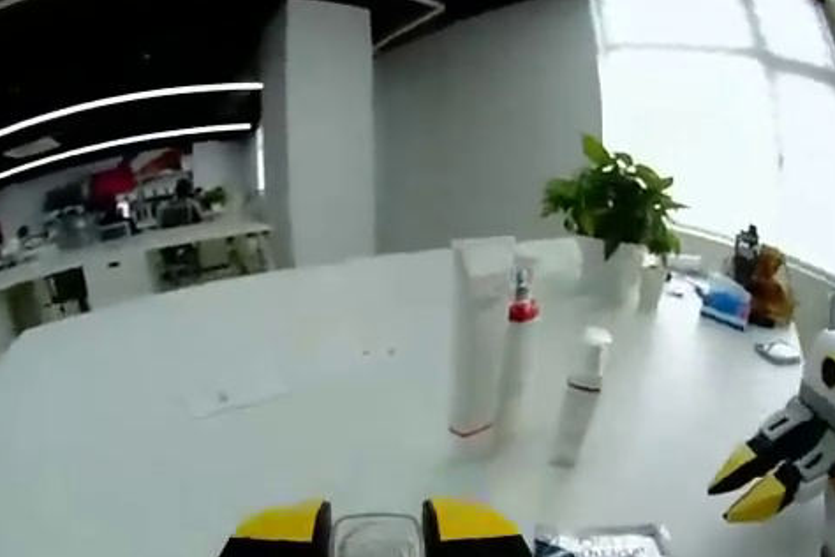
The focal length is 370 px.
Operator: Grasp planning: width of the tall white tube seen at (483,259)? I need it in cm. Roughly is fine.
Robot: 4 cm
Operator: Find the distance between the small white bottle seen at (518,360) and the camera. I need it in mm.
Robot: 291 mm
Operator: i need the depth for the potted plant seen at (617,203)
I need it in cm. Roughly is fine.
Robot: 66 cm
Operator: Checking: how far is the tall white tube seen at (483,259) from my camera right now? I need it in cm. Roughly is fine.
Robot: 24 cm
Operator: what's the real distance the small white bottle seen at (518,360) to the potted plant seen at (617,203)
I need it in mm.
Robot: 645 mm
